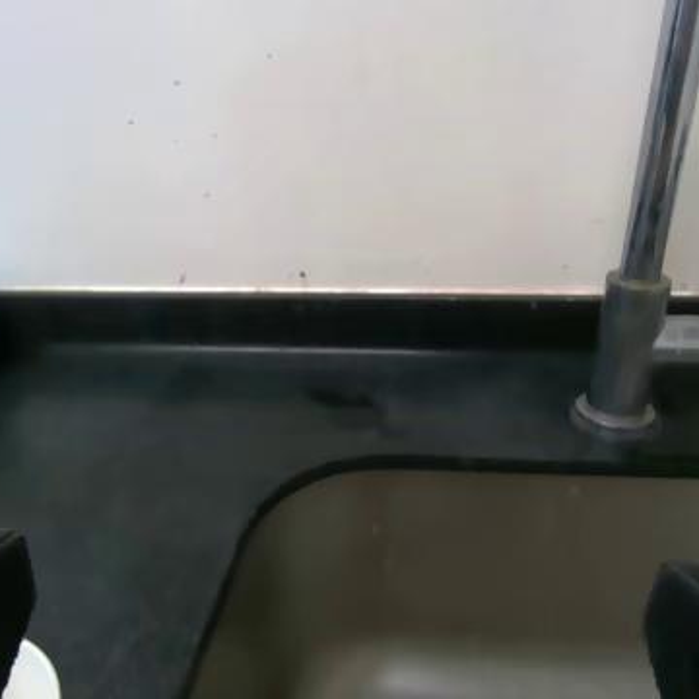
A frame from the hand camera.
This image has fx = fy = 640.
gripper tip distance to the tap at [649, 253]: 36.7 centimeters
